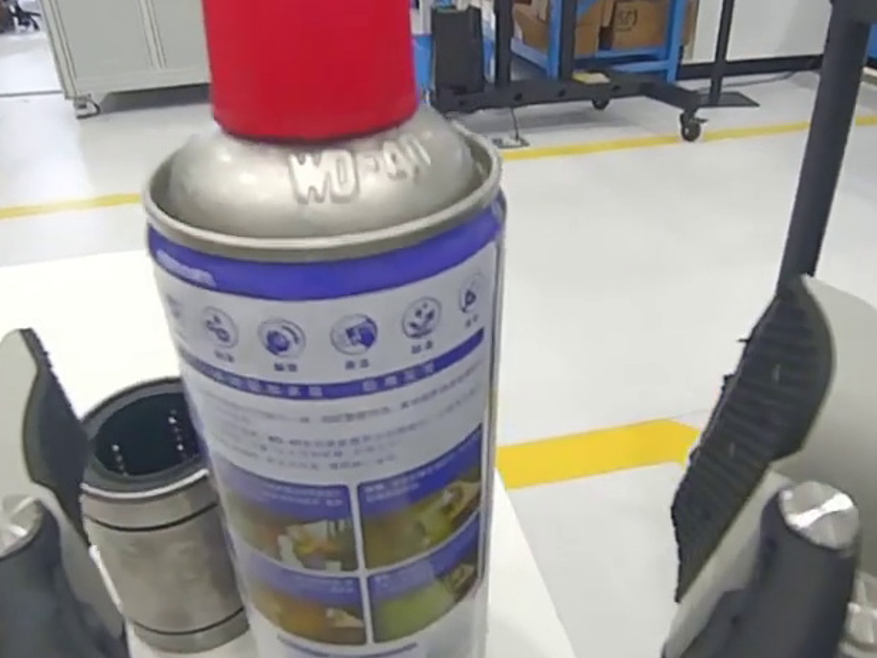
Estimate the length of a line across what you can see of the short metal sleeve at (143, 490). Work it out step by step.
Actual size ≈ 8.1 cm
Edge pixels: (112, 397), (198, 652)
Size in the image = √((198 − 112)² + (652 − 397)²) = 269 px
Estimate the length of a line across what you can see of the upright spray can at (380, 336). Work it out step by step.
Actual size ≈ 5.8 cm
Edge pixels: (173, 343), (500, 332)
Size in the image = √((500 − 173)² + (343 − 332)²) = 327 px
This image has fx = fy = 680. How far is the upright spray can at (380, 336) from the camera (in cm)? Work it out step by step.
Distance from the camera = focal length × actual size ÷ size in the image = 680 × 5.8 ÷ 327 = 12.1 cm
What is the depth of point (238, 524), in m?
0.138
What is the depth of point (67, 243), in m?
1.988
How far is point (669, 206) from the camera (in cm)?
191.9
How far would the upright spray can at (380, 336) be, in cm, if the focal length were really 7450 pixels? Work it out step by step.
Distance from the camera = focal length × actual size ÷ size in the image = 7450 × 5.8 ÷ 327 = 132.1 cm
